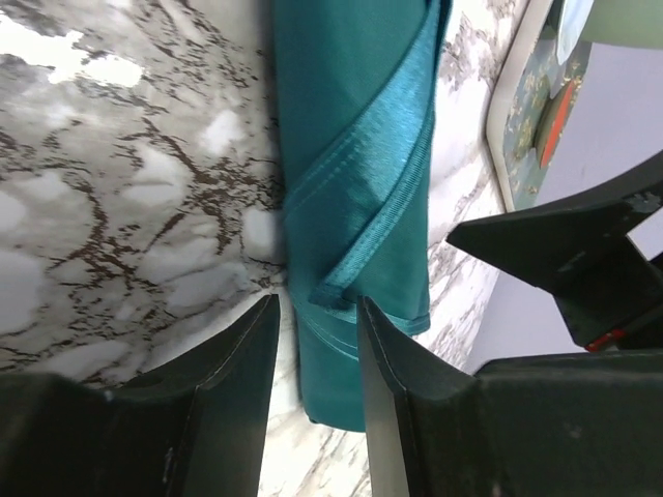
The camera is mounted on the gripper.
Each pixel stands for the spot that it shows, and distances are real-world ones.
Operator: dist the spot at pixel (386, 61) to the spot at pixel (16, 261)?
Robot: 10.4 cm
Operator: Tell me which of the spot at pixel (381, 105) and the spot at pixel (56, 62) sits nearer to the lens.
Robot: the spot at pixel (56, 62)
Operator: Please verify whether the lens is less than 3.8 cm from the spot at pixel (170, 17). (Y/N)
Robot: N
